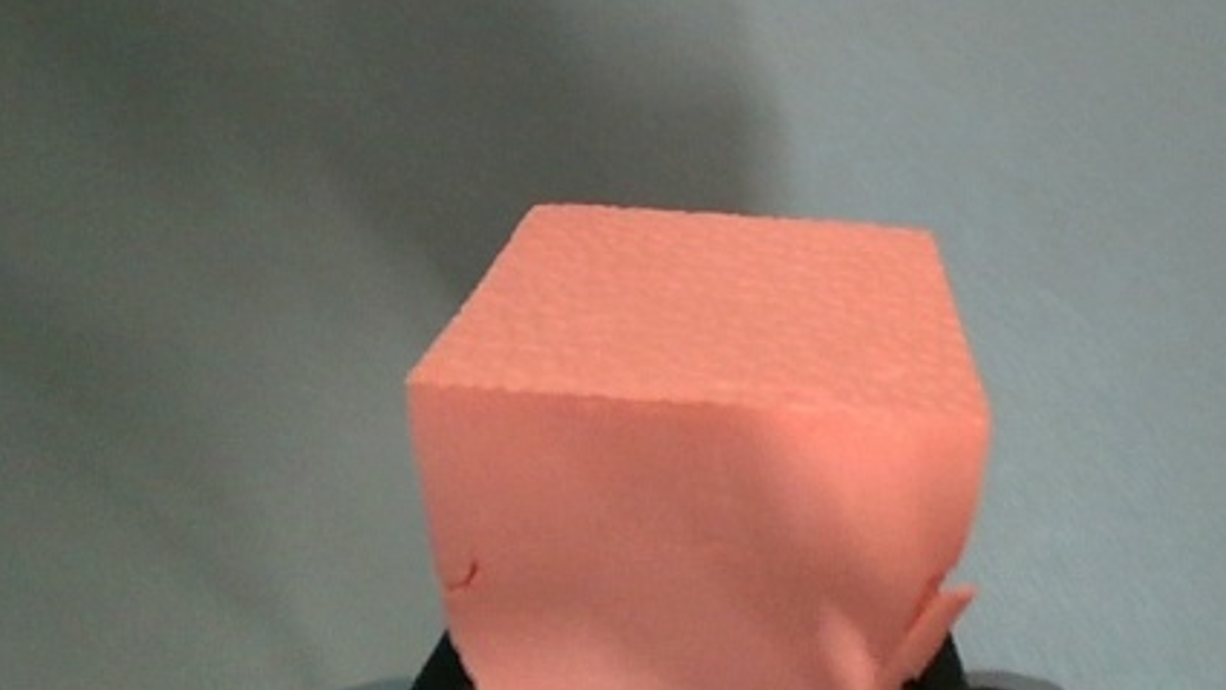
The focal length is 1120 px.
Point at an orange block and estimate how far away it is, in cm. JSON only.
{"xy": [699, 428], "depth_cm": 12.0}
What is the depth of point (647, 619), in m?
0.13
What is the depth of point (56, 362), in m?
0.23
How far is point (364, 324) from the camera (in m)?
0.24
